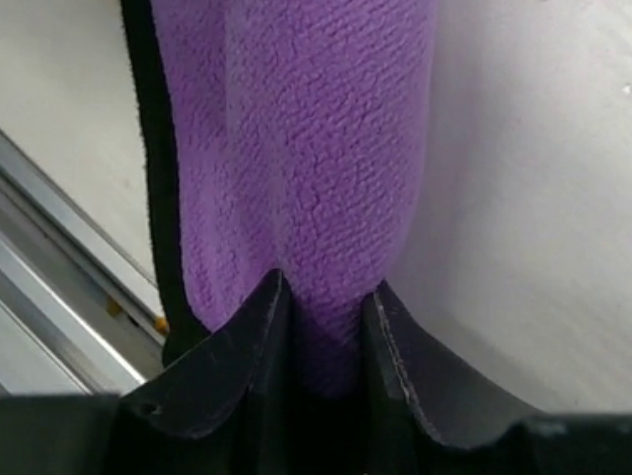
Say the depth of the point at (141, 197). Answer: 19.2cm
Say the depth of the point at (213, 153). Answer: 14.7cm
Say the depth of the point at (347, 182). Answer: 12.1cm
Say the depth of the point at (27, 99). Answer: 20.3cm
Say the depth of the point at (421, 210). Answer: 16.2cm
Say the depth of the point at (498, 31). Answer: 14.8cm
